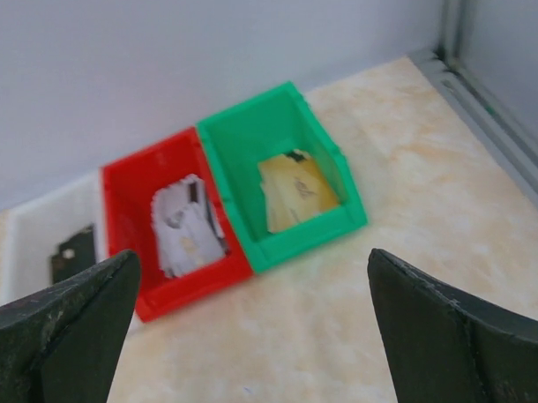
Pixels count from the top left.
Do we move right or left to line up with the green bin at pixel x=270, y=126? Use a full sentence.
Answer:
To reach the green bin at pixel x=270, y=126, the hand has to go right.
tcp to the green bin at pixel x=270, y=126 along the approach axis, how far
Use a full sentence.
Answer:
The green bin at pixel x=270, y=126 lies ahead of the gripper tips, along the gripper axis, by 0.286 m.
